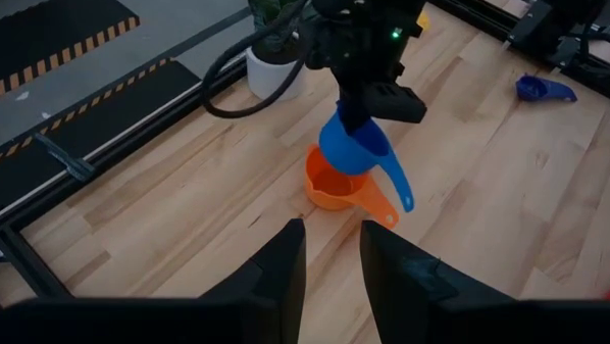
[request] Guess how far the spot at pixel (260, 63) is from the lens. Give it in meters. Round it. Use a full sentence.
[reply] The depth of the spot at pixel (260, 63) is 0.49 meters.
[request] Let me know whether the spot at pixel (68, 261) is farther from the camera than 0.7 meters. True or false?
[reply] false
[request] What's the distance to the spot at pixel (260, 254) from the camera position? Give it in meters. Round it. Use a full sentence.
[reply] From where the picture was taken, the spot at pixel (260, 254) is about 0.08 meters away.
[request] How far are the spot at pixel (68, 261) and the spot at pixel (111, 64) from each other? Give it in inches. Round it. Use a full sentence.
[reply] The distance from the spot at pixel (68, 261) to the spot at pixel (111, 64) is 64 inches.
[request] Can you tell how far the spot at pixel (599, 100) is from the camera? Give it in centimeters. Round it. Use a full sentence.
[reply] The camera sees the spot at pixel (599, 100) at a depth of 63 centimeters.
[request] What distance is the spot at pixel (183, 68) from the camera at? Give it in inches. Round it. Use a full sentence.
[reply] The z-distance from the camera to the spot at pixel (183, 68) is 67 inches.
